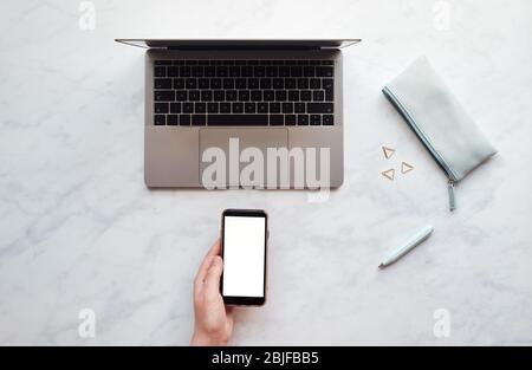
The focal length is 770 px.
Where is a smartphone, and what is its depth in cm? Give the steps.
Pixel: (244, 257)
Edge pixels: (244, 304), (245, 209)
Span in the image = √((245 − 244)² + (304 − 209)²) = 95 px
True span ≈ 14.2 cm
Depth = focal length × true span ÷ span in the image = 770 × 14.2 ÷ 95 = 115.1 cm
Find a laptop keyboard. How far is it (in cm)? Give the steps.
Pixel: (244, 92)
Edge pixels: (154, 92), (333, 95)
Span in the image = √((333 − 154)² + (95 − 92)²) = 179 px
True span ≈ 27.4 cm
Depth = focal length × true span ÷ span in the image = 770 × 27.4 ÷ 179 = 117.9 cm
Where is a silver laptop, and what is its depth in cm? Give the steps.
Pixel: (241, 110)
Edge pixels: (147, 115), (341, 105)
Span in the image = √((341 − 147)² + (115 − 105)²) = 194 px
True span ≈ 29.6 cm
Depth = focal length × true span ÷ span in the image = 770 × 29.6 ÷ 194 = 117.5 cm
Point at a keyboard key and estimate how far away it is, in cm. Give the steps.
Pixel: (237, 119)
Edge pixels: (207, 119), (267, 119)
Span in the image = 267 − 207 = 60 px
True span ≈ 9.2 cm
Depth = focal length × true span ÷ span in the image = 770 × 9.2 ÷ 60 = 118.1 cm
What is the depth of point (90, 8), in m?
1.200
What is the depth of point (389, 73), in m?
1.196
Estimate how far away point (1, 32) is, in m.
1.200
